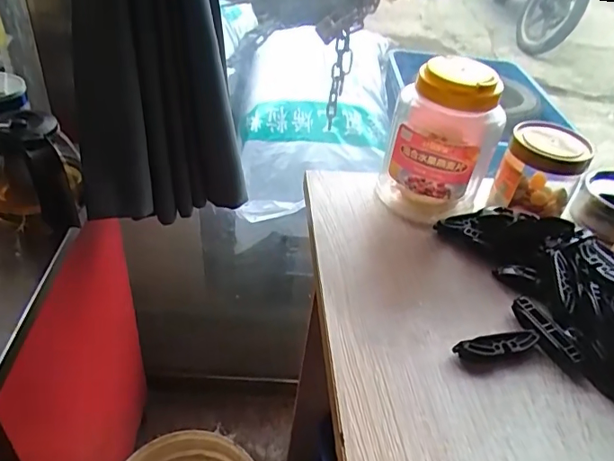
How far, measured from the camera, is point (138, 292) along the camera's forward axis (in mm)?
1272

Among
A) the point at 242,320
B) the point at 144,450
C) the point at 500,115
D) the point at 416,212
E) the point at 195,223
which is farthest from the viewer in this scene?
the point at 242,320

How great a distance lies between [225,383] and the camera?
3.914ft

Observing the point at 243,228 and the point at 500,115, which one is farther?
the point at 243,228

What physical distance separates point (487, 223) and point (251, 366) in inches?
39.16

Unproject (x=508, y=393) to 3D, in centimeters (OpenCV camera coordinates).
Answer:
(16.7, 13.5, 42.0)

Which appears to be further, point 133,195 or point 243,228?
point 243,228

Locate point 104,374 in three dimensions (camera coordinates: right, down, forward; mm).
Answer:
(-362, 257, 903)

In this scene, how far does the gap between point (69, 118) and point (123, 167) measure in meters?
0.362

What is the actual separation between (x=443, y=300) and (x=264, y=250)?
0.737 meters

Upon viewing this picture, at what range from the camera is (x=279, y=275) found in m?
1.270

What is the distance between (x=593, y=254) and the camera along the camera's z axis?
0.504 metres

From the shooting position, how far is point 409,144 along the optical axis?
0.546 metres

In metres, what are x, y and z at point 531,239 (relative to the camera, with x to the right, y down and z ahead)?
(0.239, 0.009, 0.536)

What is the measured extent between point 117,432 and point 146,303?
1.479 feet

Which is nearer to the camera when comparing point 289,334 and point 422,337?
point 422,337

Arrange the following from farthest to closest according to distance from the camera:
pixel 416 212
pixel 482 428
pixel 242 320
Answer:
pixel 242 320, pixel 416 212, pixel 482 428

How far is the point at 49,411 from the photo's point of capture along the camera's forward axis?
86.5 cm

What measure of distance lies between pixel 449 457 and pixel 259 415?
2.960ft

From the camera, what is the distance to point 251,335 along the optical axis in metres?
1.377

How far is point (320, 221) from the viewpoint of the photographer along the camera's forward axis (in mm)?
573

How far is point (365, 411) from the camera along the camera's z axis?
1.285 ft

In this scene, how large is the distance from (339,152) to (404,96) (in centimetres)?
54.7
